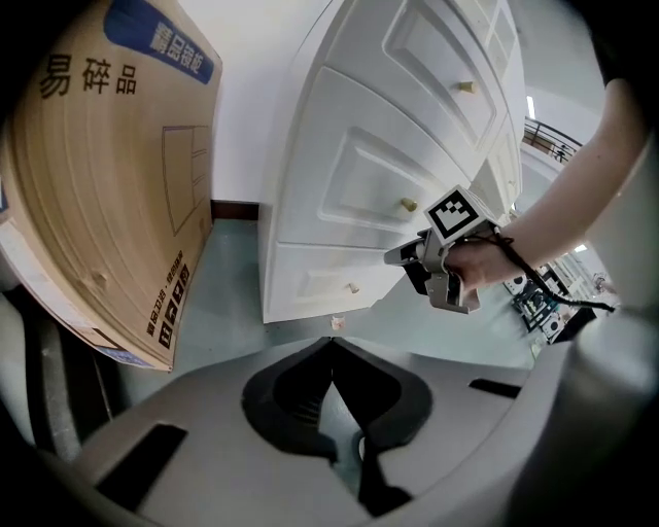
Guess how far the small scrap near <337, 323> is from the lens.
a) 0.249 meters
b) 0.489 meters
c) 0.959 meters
b)
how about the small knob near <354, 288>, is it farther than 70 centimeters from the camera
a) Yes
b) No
b)
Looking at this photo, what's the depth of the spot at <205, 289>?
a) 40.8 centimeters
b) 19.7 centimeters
a)
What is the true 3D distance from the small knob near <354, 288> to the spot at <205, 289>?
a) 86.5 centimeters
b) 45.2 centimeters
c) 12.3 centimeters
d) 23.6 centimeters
b)
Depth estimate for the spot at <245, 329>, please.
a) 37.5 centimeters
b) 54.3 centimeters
a)
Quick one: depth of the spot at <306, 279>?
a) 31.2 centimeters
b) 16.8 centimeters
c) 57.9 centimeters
a)
